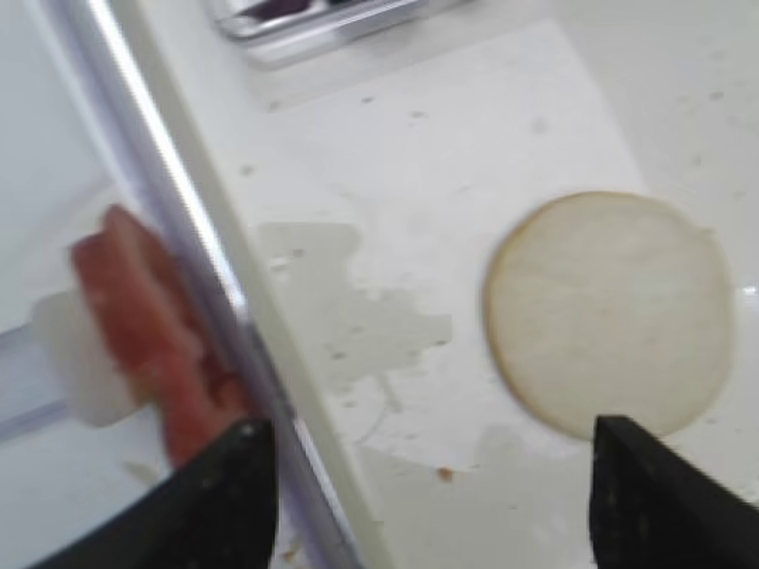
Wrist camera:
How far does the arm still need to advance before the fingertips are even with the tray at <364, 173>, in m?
Around 0.148 m forward.
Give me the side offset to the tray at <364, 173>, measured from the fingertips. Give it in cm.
From here, 2.3 cm to the left.
